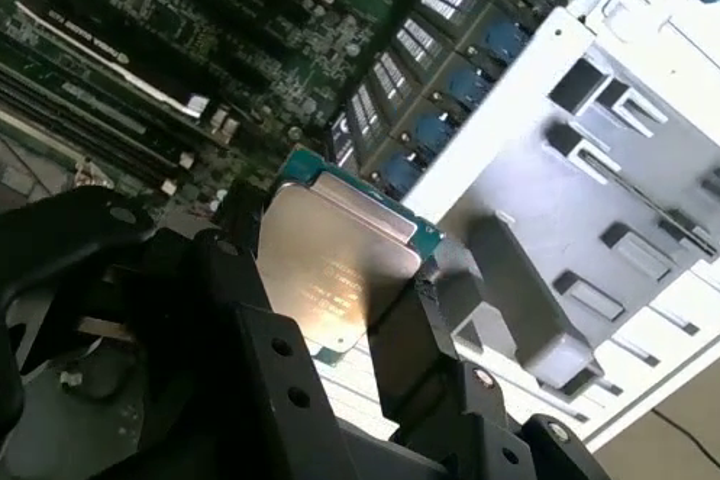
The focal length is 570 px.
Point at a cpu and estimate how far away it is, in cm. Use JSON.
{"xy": [331, 271], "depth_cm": 14.5}
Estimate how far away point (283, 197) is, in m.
0.136
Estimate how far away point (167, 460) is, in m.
0.071
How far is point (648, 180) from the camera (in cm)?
38.4
